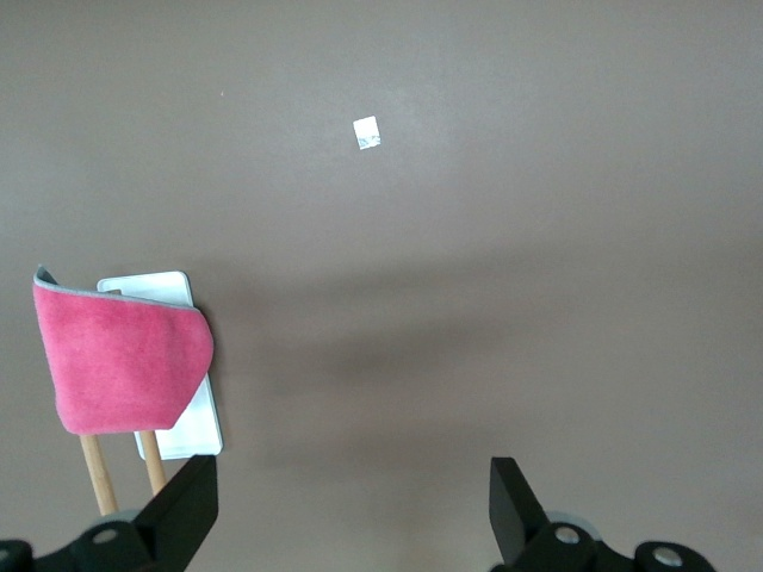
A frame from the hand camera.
Query: how wide the pink fabric is?
a. 14.8 cm b. 30.6 cm
Result: a
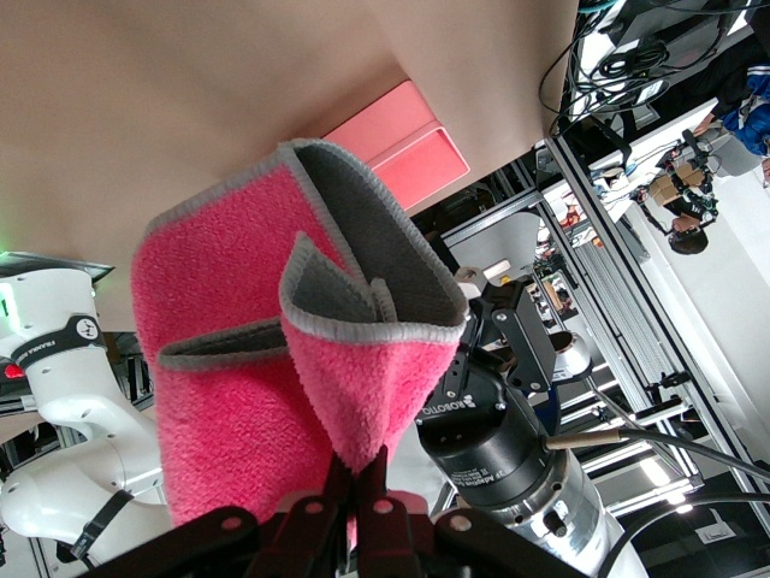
Query: how wide the cloth @ (x=301, y=316) is?
a. 6.8 cm b. 10.9 cm
Result: b
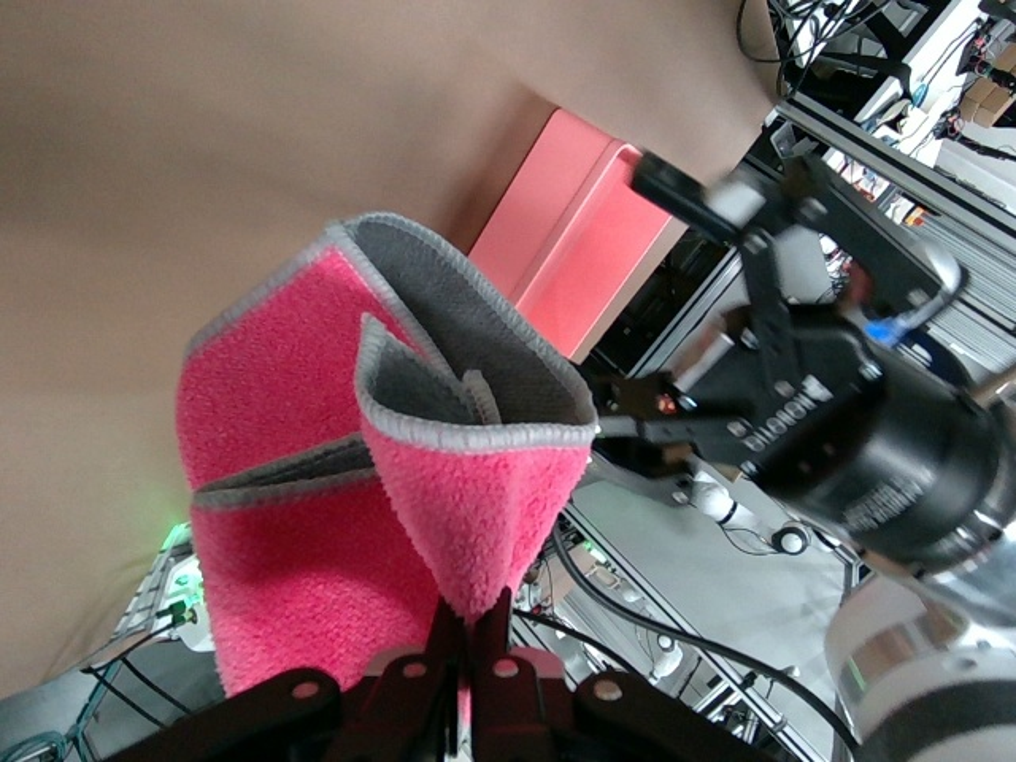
Query: how wide the crimson-pink cloth is?
a. 38.1 cm b. 20.7 cm c. 11.3 cm d. 6.1 cm
Result: c
